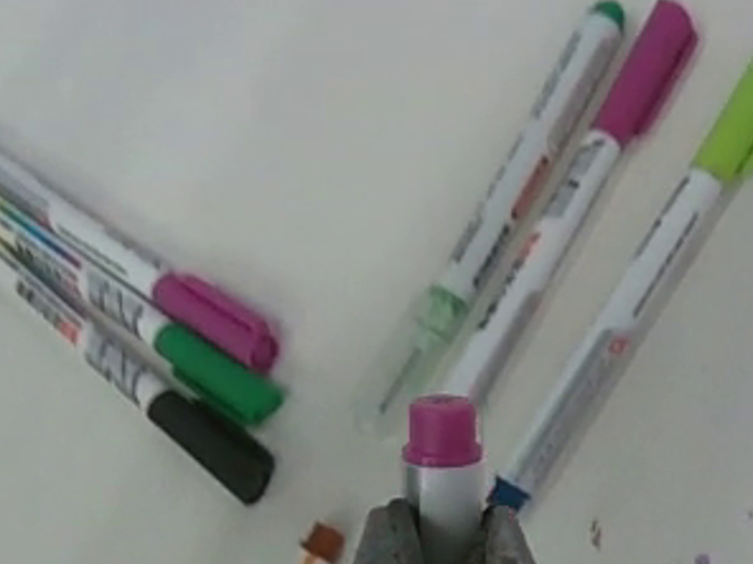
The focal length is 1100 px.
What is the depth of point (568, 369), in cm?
27.2
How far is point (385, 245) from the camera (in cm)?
30.3
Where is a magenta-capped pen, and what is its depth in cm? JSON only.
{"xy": [186, 295], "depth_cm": 30.6}
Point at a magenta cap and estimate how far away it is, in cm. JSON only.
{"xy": [667, 41], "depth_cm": 28.7}
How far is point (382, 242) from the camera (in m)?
0.304
